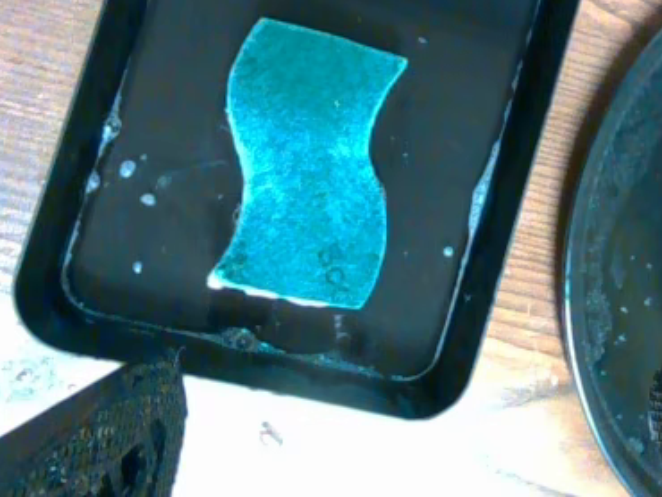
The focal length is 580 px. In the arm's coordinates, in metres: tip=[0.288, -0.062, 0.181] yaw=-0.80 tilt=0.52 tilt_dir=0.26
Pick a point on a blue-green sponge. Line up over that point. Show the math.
Blue-green sponge: at (305, 167)
Where the gripper would land: (313, 244)
Error right in the picture: about -0.004 m
Error up in the picture: about 0.036 m
Picture right, in the arm's axes = (cos(yaw), sin(yaw)) = (cos(-0.80), sin(-0.80)) = (0.697, -0.717)
Picture up, in the arm's axes = (-sin(yaw), cos(yaw)) = (0.717, 0.697)
Move = error right * picture right + error up * picture up = -0.004 * (0.697, -0.717) + 0.036 * (0.717, 0.697) = (0.023, 0.028) m
New position = tip + move = (0.288, -0.062) + (0.023, 0.028) = (0.311, -0.034) m
Length of the move = sqrt(0.023^2 + 0.028^2) = 0.036 m
Lined up to begin with (within 0.02 m)? 0.036 >= 0.02, so no
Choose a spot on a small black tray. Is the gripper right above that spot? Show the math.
Small black tray: at (451, 50)
Where the gripper would land: (313, 244)
Error right in the picture: about 0.067 m
Error up in the picture: about 0.094 m
Picture right, in the arm's axes = (cos(yaw), sin(yaw)) = (cos(-0.80), sin(-0.80)) = (0.697, -0.717)
Picture up, in the arm's axes = (-sin(yaw), cos(yaw)) = (0.717, 0.697)
Move = error right * picture right + error up * picture up = 0.067 * (0.697, -0.717) + 0.094 * (0.717, 0.697) = (0.114, 0.017) m
New position = tip + move = (0.288, -0.062) + (0.114, 0.017) = (0.402, -0.045) m
Length of the move = sqrt(0.114^2 + 0.017^2) = 0.115 m
Lined up (within 0.02 m)? 0.115 >= 0.02, so no
